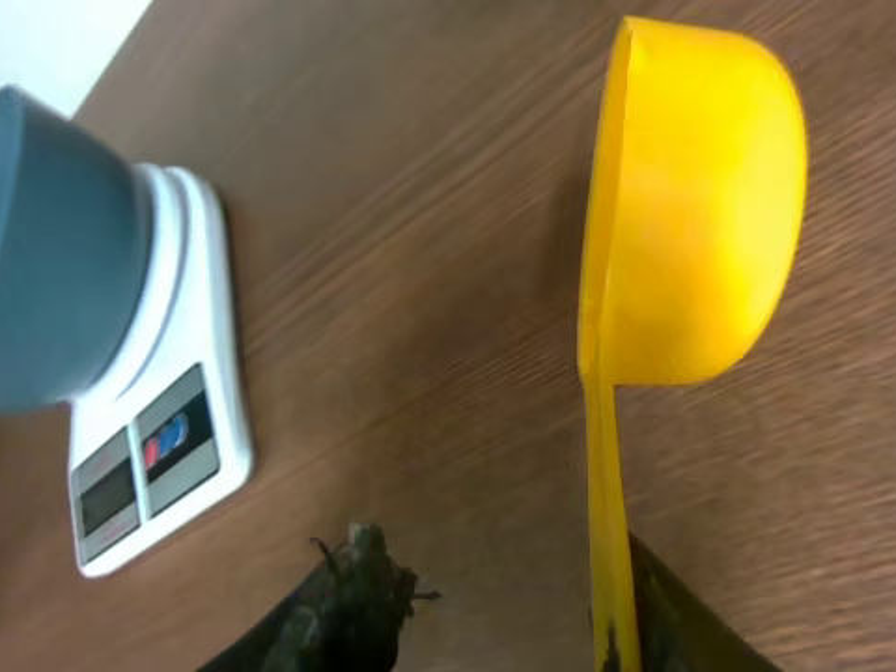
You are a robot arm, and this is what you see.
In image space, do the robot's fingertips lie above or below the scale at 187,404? below
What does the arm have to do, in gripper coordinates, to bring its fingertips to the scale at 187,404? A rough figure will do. 15 cm to the left, then 8 cm down, then 18 cm forward
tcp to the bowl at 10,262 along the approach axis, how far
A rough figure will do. about 16 cm
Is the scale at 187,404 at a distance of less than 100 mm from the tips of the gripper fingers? no
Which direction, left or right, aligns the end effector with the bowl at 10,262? left
